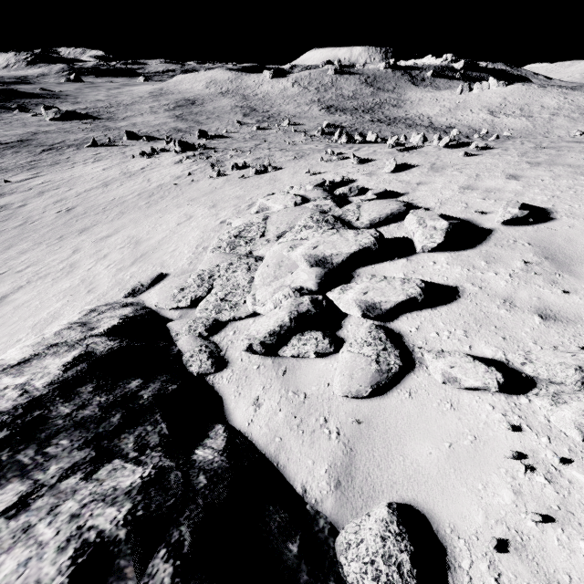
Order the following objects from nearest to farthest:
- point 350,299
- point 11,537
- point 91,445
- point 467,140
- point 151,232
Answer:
1. point 11,537
2. point 91,445
3. point 350,299
4. point 151,232
5. point 467,140

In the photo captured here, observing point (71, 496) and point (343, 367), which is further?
point (343, 367)

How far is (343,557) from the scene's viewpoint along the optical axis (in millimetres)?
2135

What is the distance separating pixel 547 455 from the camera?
234cm

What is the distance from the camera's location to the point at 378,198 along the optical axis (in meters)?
7.63

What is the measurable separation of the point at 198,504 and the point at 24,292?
9.93 m

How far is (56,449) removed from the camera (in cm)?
276

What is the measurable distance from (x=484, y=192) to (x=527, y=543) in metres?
6.60

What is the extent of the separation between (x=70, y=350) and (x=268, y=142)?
34.4 m

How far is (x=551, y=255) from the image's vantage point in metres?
4.19

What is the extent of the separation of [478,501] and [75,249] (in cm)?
1333

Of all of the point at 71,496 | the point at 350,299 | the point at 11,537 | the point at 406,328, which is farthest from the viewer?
the point at 350,299

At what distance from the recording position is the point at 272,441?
10.3 feet

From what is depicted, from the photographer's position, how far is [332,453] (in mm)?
2850

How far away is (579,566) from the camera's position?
6.08 ft

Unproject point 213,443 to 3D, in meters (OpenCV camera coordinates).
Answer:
(-0.81, 1.59, 3.05)

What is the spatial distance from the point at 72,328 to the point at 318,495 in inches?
182

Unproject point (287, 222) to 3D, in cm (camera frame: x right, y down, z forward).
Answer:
(-10, -169, 707)

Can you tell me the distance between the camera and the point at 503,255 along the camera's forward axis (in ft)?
14.6

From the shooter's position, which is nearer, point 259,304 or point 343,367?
point 343,367

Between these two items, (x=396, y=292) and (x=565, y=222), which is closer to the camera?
(x=396, y=292)

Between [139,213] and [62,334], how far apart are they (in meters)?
9.87

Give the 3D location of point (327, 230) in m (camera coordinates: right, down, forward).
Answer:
(0.68, -1.19, 5.62)
